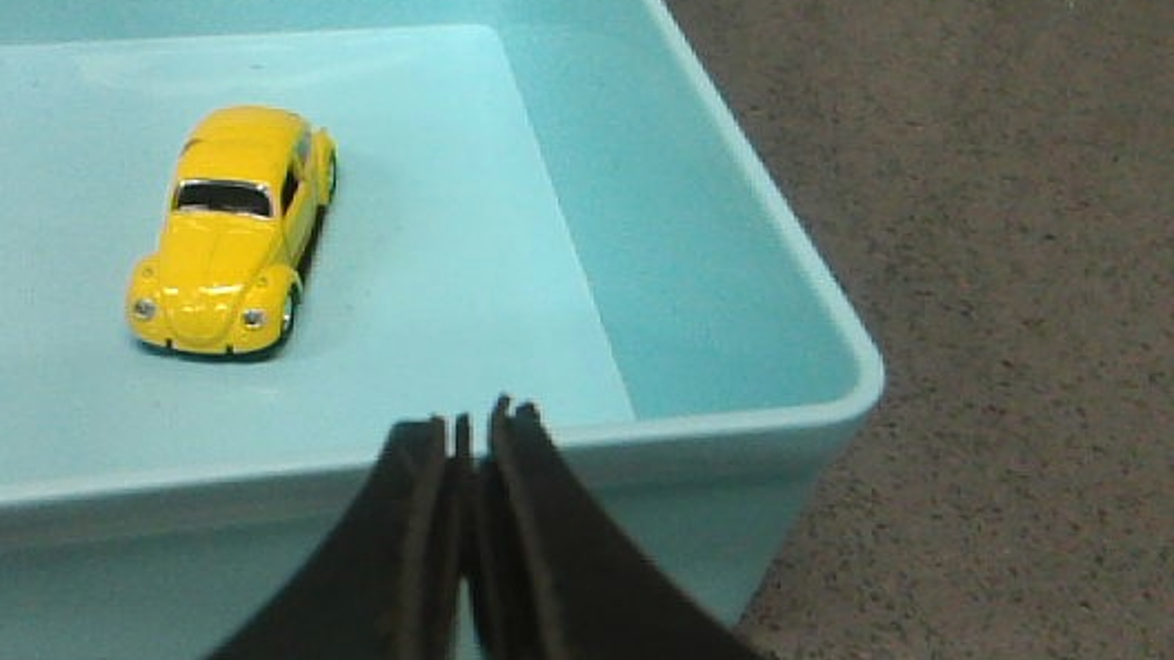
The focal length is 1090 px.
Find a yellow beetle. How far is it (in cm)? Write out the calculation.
Location: (234, 232)
Opposite edges: (167, 211), (308, 257)
Span in pixels = √((308 − 167)² + (257 − 211)²) = 148 px
Physical span ≈ 4.5 cm
Distance = focal length × physical span / span in pixels = 1090 × 4.5 / 148 = 33.1 cm
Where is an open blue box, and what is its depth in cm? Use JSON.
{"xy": [730, 421], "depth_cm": 18.2}
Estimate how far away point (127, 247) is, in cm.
35.7
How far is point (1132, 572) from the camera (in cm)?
27.8
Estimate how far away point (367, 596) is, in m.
0.081
